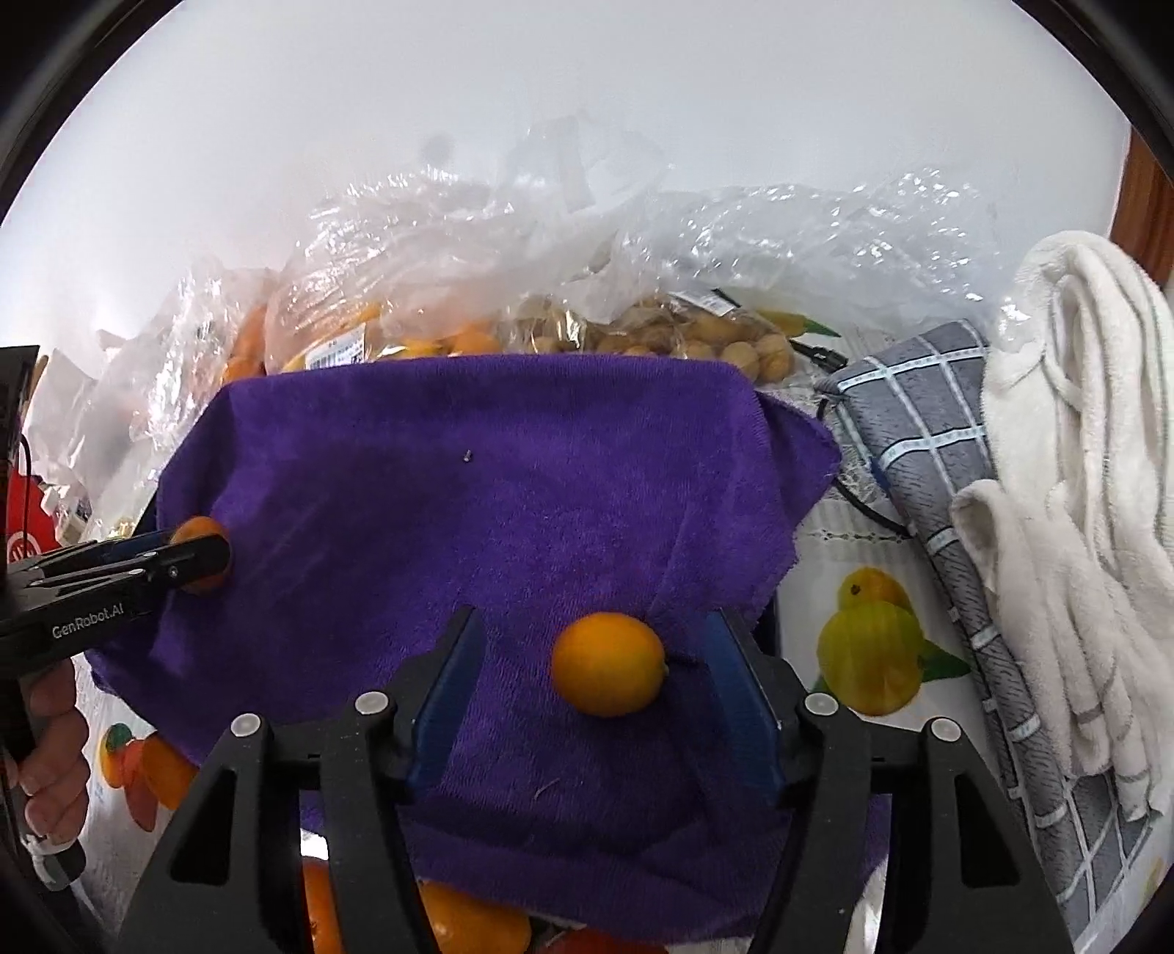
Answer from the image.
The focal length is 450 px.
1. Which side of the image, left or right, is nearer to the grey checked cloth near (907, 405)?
Right.
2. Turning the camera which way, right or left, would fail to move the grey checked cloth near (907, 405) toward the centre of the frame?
Left.
